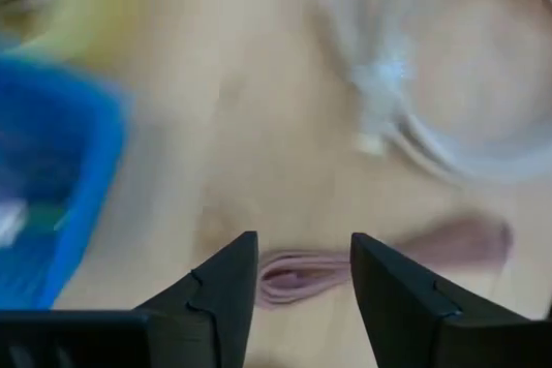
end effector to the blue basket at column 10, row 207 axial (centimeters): 7
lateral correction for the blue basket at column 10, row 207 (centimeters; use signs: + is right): -15
